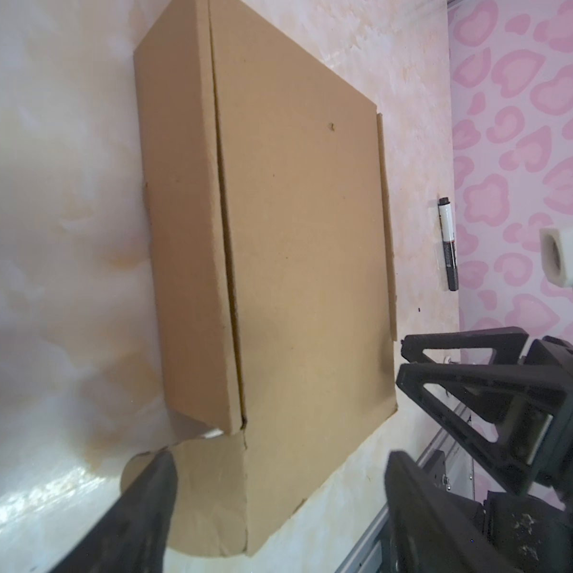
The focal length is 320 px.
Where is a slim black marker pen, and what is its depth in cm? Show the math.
Position in the image: (446, 211)
Edges: (444, 198), (455, 290)
Apparent size = √((455 - 444)² + (290 - 198)²) = 93 px
Actual size ≈ 14.6 cm
Depth = focal length · actual size / apparent size = 320 · 14.6 / 93 = 50.2 cm
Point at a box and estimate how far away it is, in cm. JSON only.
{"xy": [261, 134], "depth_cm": 13.3}
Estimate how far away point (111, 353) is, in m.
0.13
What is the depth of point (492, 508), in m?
0.33
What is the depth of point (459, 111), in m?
0.64
